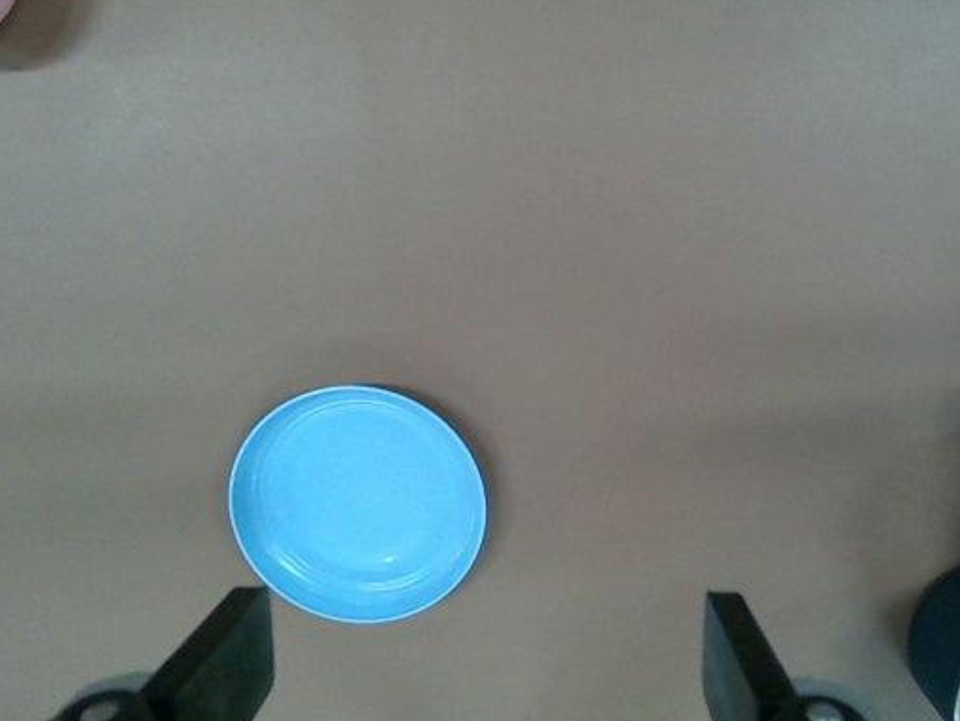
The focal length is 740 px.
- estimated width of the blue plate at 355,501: 19.9 cm
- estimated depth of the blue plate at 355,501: 58.5 cm
